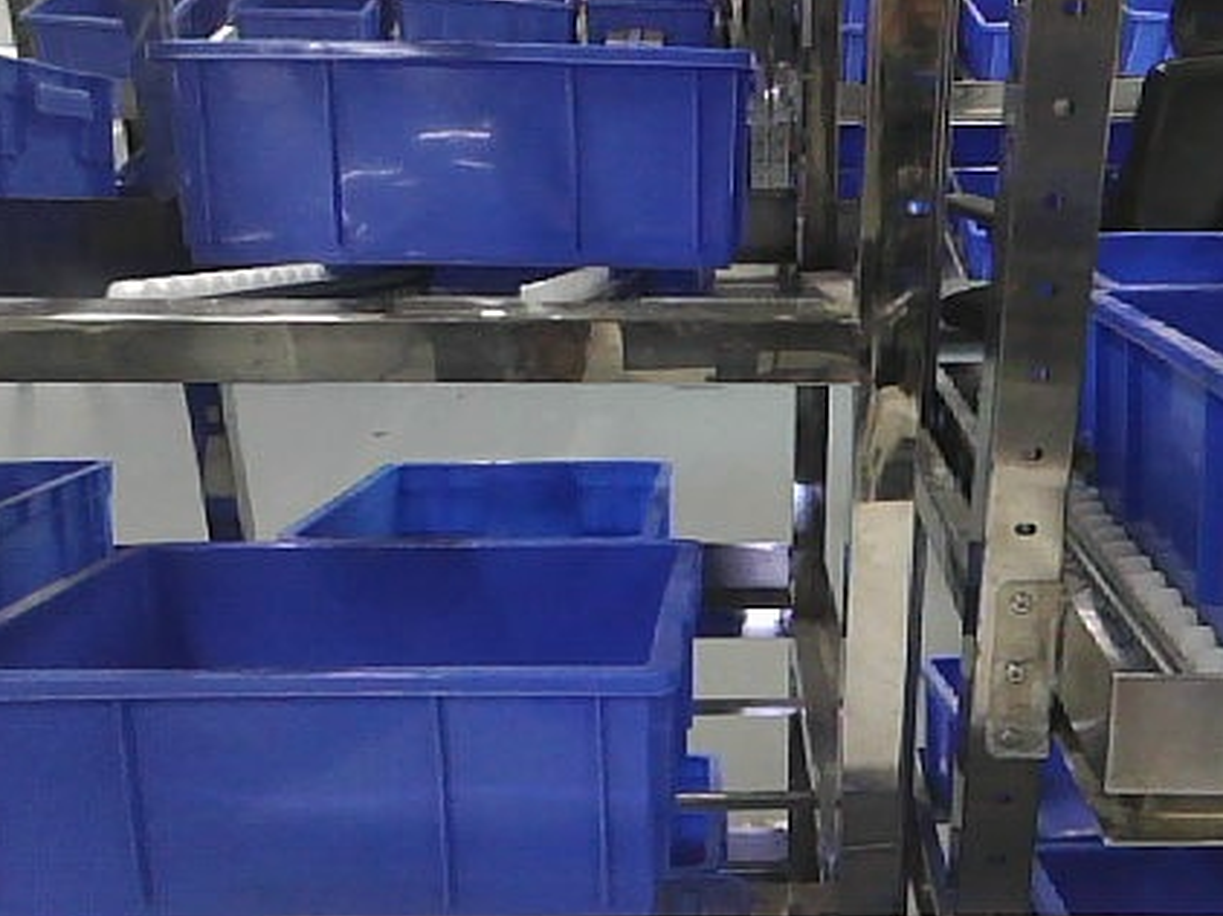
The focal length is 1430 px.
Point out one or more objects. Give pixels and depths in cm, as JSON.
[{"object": "blue bin behind", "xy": [476, 497], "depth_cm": 161.6}, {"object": "steel shelving rack", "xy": [1149, 752], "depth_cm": 77.2}]
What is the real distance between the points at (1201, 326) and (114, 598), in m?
0.899
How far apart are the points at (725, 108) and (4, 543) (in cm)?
80.0
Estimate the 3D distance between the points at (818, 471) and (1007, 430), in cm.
86.9
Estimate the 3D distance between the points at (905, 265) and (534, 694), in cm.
33.9
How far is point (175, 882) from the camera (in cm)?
92.1
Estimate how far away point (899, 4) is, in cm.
71.2
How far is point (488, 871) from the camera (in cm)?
91.3
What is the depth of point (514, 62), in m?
1.131
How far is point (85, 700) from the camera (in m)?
0.880
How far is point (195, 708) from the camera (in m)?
0.886
